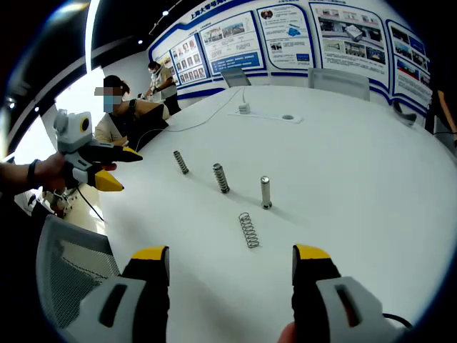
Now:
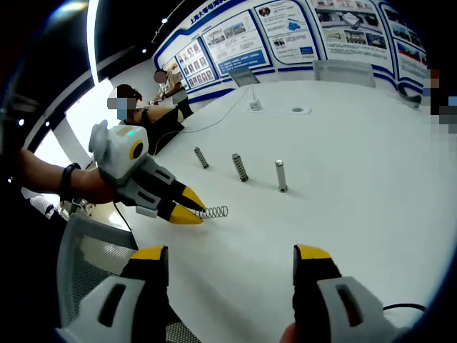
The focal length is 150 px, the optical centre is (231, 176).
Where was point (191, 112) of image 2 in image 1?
[179, 109]
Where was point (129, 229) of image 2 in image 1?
[105, 233]
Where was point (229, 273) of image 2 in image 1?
[205, 293]
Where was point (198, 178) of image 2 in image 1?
[177, 184]
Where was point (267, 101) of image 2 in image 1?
[257, 105]
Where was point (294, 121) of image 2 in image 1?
[283, 129]
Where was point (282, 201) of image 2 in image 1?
[265, 219]
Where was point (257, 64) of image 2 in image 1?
[251, 66]
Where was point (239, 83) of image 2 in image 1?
[230, 83]
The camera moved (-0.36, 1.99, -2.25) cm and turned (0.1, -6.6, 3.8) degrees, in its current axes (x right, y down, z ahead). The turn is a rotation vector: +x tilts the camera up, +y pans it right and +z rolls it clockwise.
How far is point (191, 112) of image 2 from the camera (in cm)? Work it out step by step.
Same point in image 1: (179, 109)
Lens distortion: too large to triangulate
Depth: about 241.9 cm
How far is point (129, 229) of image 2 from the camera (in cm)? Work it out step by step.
Same point in image 1: (105, 233)
Lens distortion: too large to triangulate
Depth: about 30.6 cm
